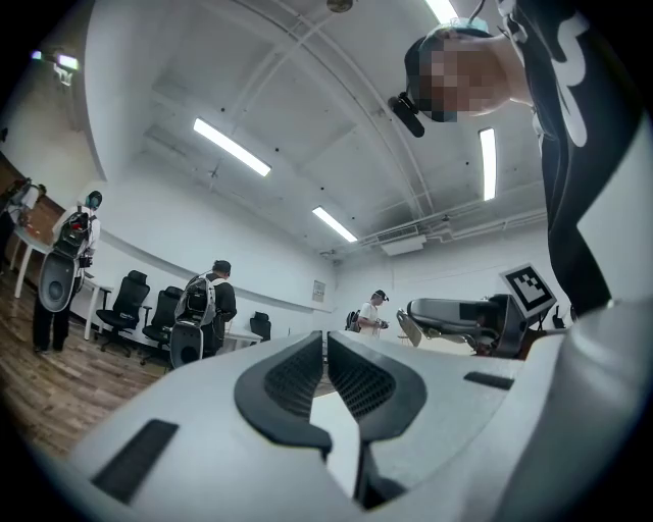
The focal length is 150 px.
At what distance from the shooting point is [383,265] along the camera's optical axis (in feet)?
12.369

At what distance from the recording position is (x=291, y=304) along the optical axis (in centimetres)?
340.4

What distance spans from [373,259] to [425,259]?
1315 millimetres

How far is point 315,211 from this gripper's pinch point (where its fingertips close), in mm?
2484

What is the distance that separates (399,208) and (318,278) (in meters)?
2.618

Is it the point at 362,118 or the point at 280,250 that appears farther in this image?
the point at 280,250

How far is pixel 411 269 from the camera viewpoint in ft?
10.679

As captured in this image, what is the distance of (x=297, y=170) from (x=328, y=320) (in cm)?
368.4

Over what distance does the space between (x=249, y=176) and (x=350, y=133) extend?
1.841m

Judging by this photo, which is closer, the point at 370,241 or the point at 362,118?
the point at 362,118

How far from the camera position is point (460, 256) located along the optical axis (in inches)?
103.58

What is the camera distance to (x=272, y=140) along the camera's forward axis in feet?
6.206

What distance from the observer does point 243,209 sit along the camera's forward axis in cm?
287.6

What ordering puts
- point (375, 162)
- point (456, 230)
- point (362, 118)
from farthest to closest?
point (456, 230)
point (375, 162)
point (362, 118)

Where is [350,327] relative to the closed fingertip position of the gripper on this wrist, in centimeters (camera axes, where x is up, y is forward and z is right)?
(-106.9, 224.8, 39.3)

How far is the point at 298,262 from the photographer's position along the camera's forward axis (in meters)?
3.713

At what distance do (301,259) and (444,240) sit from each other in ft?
10.527

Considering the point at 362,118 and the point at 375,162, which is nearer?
the point at 362,118

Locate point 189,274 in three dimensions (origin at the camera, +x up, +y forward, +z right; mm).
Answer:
(-264, 2041, -2243)

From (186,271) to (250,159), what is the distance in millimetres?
2022

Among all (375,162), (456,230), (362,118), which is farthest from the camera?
(456,230)

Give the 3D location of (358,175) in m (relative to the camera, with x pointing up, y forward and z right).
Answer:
(1.411, 2.400, 0.558)

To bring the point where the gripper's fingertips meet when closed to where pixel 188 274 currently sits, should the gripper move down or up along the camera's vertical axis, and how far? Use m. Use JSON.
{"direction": "down", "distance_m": 0.210}

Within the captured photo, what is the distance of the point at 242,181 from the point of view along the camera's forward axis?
2466 millimetres

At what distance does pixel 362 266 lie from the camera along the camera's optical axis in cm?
414.4

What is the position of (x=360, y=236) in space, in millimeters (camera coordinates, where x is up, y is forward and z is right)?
(593, 3911, 905)

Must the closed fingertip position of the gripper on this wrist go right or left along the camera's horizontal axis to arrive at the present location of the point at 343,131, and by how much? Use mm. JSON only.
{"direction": "right", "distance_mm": 235}
